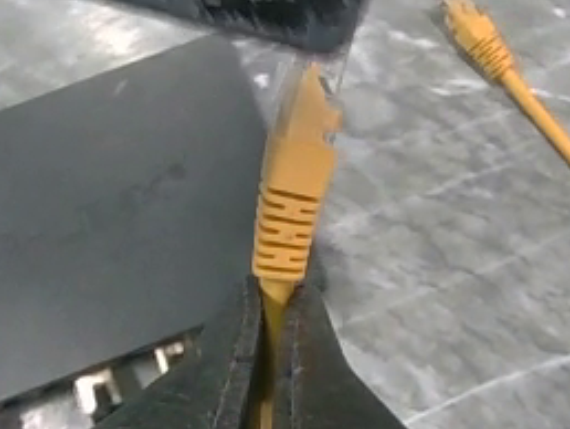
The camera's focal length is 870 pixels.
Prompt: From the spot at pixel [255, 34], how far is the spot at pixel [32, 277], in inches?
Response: 9.0 in.

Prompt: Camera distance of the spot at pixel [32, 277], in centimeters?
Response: 30.2 cm.

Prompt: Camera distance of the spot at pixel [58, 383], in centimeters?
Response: 29.8 cm.

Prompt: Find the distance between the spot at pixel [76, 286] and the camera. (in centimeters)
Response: 30.1 cm.

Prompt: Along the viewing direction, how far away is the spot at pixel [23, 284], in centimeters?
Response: 30.1 cm.

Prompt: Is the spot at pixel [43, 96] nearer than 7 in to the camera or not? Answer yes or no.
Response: No.

